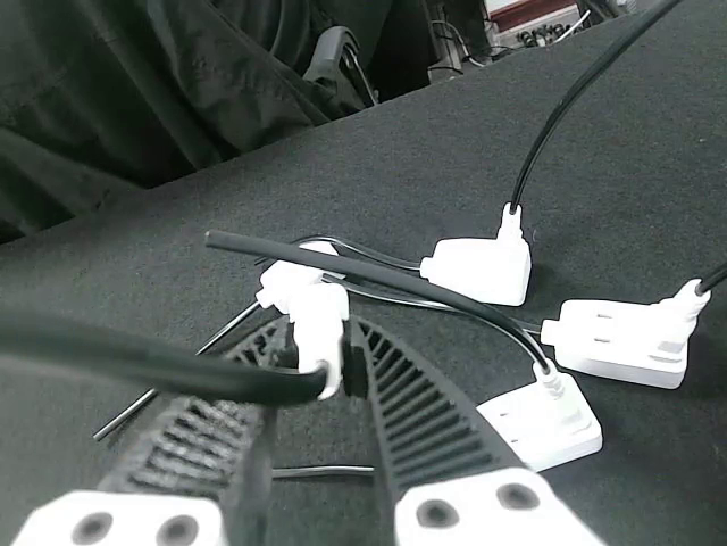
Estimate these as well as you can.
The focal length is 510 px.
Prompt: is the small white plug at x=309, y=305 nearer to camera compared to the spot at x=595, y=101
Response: yes

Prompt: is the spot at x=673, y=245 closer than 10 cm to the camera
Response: no

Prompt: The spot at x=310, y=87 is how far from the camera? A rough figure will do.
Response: Depth: 49 cm.

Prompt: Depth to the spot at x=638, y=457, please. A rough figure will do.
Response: Maybe 20 cm.

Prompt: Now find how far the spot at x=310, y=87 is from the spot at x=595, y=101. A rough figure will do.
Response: Looks like 27 cm.

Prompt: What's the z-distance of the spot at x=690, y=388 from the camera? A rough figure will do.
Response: I'd say 21 cm.

